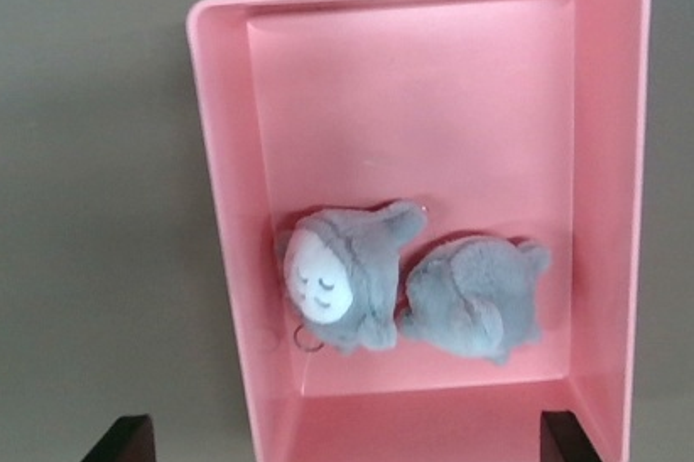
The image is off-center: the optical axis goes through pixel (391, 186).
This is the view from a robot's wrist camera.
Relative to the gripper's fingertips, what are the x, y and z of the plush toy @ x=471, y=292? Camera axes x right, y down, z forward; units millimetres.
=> (62, 7, 250)
